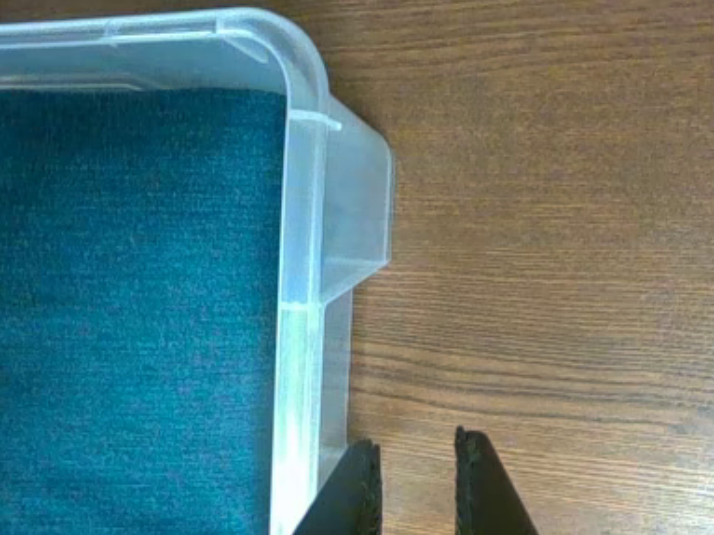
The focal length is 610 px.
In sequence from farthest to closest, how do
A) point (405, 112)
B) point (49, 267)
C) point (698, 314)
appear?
point (405, 112), point (698, 314), point (49, 267)

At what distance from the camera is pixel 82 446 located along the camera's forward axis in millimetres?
238

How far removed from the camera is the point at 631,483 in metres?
0.28

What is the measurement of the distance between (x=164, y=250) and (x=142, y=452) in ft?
0.25

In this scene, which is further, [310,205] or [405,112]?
[405,112]

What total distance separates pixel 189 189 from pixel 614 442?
0.737 ft

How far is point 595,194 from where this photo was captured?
27.9cm

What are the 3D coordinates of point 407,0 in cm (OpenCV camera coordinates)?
(2.6, -13.6, 30.4)

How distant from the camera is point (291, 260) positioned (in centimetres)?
19.1

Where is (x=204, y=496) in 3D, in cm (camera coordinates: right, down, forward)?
(-5.7, 8.6, 23.3)

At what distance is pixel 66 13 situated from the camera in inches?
14.98

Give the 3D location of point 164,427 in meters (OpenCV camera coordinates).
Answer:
(-0.072, 0.061, 0.235)

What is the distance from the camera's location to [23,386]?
0.24 meters

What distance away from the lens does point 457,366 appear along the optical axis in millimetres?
308

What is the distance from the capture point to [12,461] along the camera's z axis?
244 millimetres

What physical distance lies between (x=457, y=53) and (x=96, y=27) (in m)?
0.17

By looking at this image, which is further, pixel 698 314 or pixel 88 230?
pixel 698 314

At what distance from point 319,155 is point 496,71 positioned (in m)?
0.14

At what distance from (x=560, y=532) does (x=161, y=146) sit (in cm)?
25.7

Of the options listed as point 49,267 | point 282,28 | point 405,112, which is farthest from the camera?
point 405,112

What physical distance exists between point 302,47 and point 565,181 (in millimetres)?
155

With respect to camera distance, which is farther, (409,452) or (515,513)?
(409,452)

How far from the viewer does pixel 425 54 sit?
302 millimetres
